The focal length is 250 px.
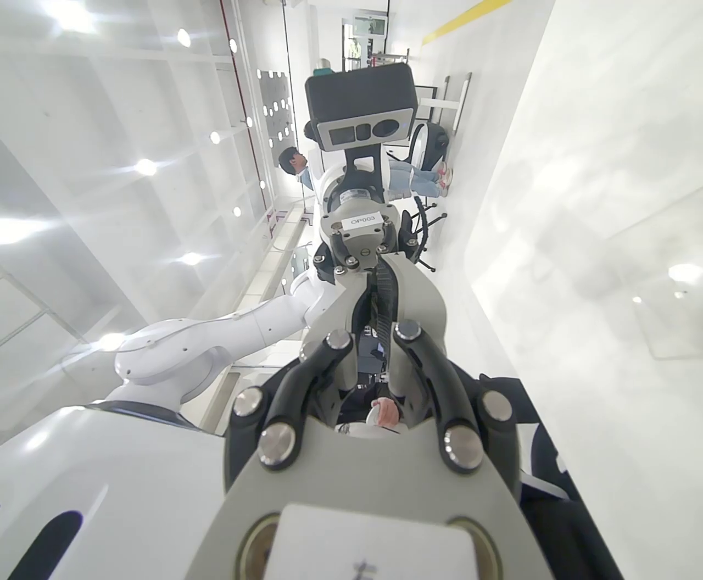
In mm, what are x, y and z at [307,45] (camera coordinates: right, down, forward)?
(-1480, -5159, 5584)

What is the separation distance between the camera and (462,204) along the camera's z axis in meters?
2.116

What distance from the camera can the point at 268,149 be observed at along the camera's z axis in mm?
6313

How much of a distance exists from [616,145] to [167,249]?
5.626m

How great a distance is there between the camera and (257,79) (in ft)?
18.715

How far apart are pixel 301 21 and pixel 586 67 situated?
24.983 feet

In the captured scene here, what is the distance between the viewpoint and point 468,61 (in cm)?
220.5

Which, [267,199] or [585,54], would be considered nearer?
[585,54]

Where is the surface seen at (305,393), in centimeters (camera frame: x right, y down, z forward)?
(-1.9, 3.5, 7.0)

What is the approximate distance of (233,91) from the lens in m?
5.423

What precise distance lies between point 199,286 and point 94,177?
2.315 meters

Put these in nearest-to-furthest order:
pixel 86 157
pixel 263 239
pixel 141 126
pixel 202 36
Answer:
pixel 86 157, pixel 141 126, pixel 202 36, pixel 263 239

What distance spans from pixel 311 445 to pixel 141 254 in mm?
5376

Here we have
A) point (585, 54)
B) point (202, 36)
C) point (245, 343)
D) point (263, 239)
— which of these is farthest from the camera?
point (263, 239)

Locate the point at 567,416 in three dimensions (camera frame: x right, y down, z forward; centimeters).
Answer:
(20.4, 15.2, 25.7)

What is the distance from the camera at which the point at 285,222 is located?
22.608 ft

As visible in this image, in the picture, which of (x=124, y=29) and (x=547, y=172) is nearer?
(x=547, y=172)

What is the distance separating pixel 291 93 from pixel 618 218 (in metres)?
7.450

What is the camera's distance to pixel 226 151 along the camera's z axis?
530.8 centimetres

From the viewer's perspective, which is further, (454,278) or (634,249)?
(454,278)

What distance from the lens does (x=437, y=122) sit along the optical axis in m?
2.875

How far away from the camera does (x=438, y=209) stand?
275.4 centimetres

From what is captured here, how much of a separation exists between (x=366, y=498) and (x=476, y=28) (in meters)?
3.098
